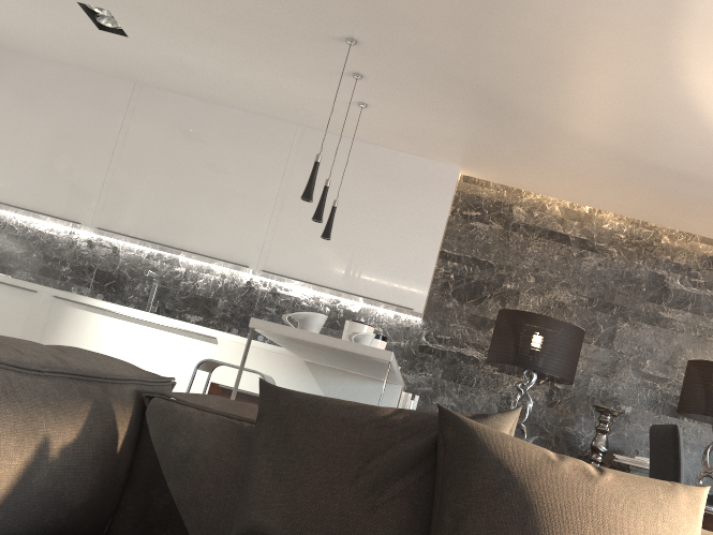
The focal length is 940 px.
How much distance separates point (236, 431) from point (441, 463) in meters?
0.43

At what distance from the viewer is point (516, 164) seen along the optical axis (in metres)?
5.98

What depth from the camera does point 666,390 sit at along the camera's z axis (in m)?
6.36

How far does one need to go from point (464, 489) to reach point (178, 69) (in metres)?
5.03

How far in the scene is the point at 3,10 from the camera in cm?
590

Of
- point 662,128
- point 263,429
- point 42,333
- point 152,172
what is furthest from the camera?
point 152,172

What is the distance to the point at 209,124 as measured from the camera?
21.5 ft

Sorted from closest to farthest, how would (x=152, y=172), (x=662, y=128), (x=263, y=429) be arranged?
1. (x=263, y=429)
2. (x=662, y=128)
3. (x=152, y=172)

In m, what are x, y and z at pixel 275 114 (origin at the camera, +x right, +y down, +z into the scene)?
(-0.53, -1.02, 6.41)

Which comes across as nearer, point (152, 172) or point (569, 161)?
point (569, 161)

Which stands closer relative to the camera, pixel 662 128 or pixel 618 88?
pixel 618 88

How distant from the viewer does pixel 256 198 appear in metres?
6.43

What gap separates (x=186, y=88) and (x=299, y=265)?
1.38 meters

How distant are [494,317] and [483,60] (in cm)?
243

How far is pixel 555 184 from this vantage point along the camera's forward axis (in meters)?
6.16

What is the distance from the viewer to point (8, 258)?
681 cm

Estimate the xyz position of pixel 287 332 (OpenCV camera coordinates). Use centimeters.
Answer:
(-28, 27, 398)

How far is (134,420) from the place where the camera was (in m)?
1.79

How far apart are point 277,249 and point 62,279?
5.14ft

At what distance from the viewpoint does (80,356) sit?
179 centimetres

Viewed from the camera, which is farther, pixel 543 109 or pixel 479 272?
pixel 479 272

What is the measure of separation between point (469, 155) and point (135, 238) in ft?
7.46

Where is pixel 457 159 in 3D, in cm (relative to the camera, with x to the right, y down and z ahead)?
(67, -71, 623)
